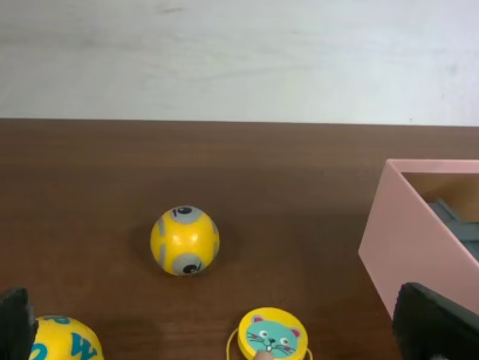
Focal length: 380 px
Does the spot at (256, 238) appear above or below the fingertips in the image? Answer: Above.
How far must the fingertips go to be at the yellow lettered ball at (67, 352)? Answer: 15.5 centimetres.
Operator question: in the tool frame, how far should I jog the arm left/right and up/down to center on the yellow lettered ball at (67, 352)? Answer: Left by 8.3 centimetres / down by 10.9 centimetres.
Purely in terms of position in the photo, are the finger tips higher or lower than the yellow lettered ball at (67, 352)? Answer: Higher.
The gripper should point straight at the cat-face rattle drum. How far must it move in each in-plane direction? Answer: Right by 3.9 centimetres / down by 15.3 centimetres.
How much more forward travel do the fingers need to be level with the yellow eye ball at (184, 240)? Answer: 17.8 centimetres.
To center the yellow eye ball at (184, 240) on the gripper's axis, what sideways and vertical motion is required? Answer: Left by 2.6 centimetres / down by 11.2 centimetres.
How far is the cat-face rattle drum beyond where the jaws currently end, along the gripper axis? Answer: 12.1 centimetres.
